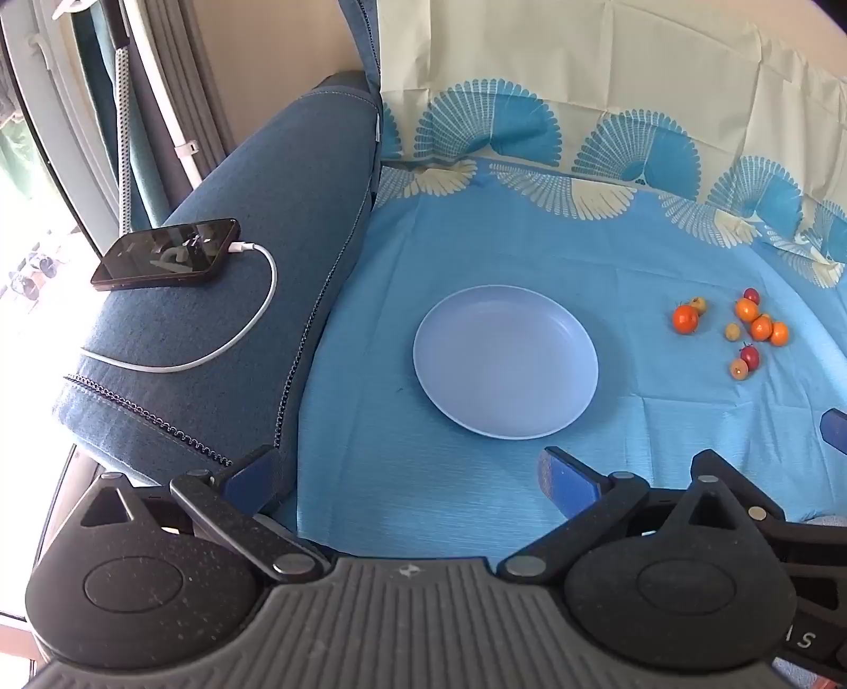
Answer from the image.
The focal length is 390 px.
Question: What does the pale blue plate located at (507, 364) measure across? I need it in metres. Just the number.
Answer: 0.199

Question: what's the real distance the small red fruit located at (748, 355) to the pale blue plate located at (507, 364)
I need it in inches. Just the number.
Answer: 13.7

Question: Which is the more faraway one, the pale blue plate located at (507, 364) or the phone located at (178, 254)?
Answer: pale blue plate

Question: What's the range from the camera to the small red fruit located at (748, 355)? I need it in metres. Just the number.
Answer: 0.385

